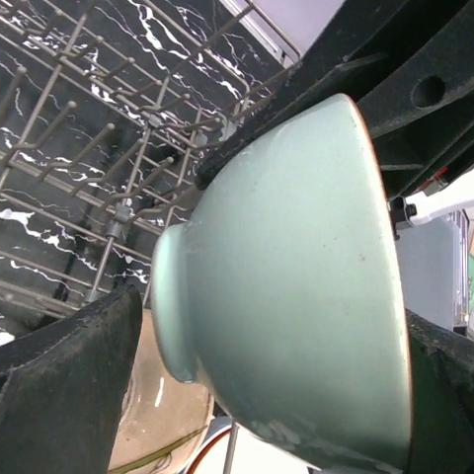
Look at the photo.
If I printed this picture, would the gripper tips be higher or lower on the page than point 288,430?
higher
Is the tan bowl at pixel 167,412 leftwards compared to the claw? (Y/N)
Y
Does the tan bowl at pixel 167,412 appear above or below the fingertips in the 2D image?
below
